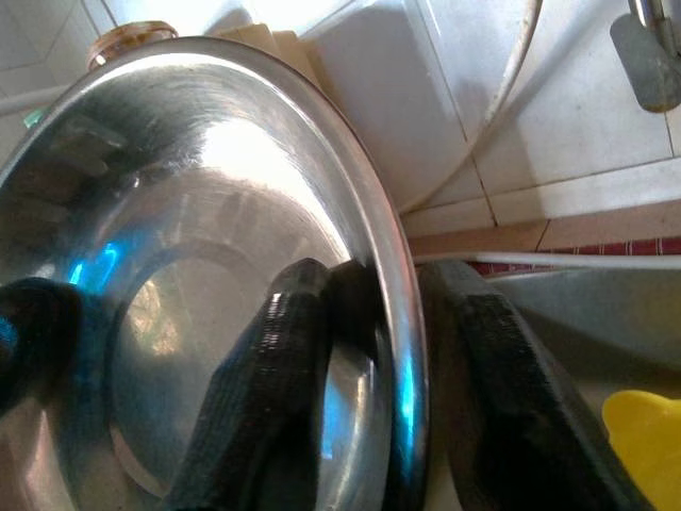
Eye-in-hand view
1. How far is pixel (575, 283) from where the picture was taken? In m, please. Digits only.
0.340
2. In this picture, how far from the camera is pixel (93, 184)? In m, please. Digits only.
0.152
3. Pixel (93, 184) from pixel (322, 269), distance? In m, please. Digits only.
0.108
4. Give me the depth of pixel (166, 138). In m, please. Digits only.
0.142
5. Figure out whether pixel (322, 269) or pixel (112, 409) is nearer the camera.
pixel (322, 269)
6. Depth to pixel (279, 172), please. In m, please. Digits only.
0.122
